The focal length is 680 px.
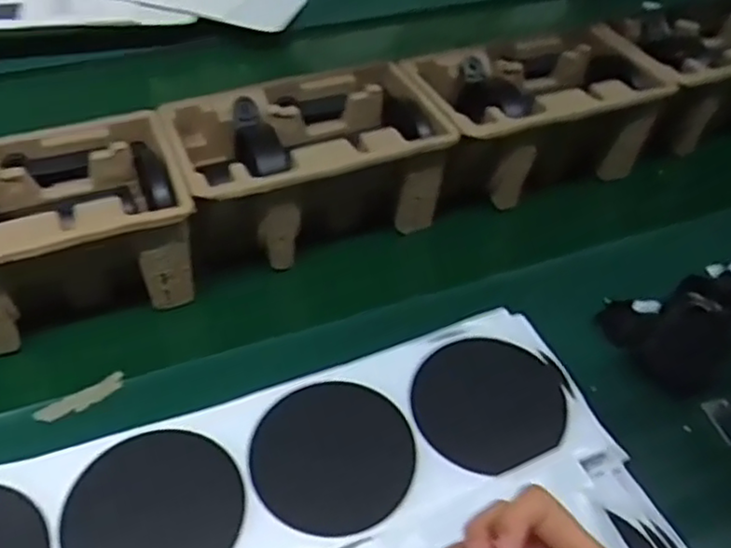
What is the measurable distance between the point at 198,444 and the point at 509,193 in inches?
15.63

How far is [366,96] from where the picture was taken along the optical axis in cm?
61.7

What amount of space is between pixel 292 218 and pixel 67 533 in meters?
0.298

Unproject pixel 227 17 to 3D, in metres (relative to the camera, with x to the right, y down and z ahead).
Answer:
(-0.175, -0.327, 0.865)

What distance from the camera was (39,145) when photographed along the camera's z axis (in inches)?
21.71

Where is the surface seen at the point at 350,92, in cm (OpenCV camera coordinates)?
(-1.4, -16.3, 60.9)

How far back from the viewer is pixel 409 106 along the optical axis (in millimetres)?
610

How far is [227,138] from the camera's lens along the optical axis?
23.40 inches

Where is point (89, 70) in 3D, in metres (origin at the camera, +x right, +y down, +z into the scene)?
(-0.373, -0.276, 0.920)

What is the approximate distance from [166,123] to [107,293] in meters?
0.149

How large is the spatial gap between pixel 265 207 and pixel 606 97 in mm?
326

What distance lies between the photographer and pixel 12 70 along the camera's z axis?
0.915 m

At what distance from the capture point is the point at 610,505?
38.4cm

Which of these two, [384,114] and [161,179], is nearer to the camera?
[161,179]

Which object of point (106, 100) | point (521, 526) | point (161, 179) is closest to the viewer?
point (521, 526)

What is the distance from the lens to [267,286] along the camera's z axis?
1.982 ft

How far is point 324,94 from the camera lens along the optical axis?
613 mm

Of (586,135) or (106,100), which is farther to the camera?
(106,100)

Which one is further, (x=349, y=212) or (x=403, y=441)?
(x=349, y=212)

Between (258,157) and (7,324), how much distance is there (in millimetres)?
229

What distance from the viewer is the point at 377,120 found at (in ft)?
2.083

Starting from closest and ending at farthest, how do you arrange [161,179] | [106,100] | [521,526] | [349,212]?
1. [521,526]
2. [161,179]
3. [349,212]
4. [106,100]

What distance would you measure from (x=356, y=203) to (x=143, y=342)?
22.0cm
